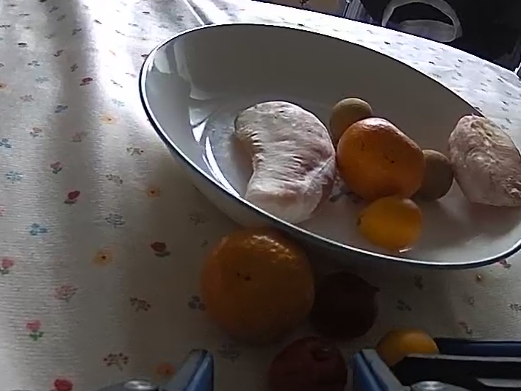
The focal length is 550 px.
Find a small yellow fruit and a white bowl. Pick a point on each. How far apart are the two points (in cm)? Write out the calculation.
Small yellow fruit: at (393, 220), depth: about 23.8 cm
White bowl: at (205, 74), depth: about 28.6 cm
Gap in the image plane: about 12.1 cm
Depth gap = 28.6 - 23.8 = 4.8 cm
Straight-line distance = sqrt(gap in the image plane^2 + depth gap^2) = sqrt(12.1^2 + 4.8^2) = 13.0 cm
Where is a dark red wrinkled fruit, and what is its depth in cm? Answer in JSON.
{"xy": [307, 372], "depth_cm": 17.4}
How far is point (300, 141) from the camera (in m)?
0.26
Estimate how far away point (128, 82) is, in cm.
29.9
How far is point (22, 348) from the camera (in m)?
0.16
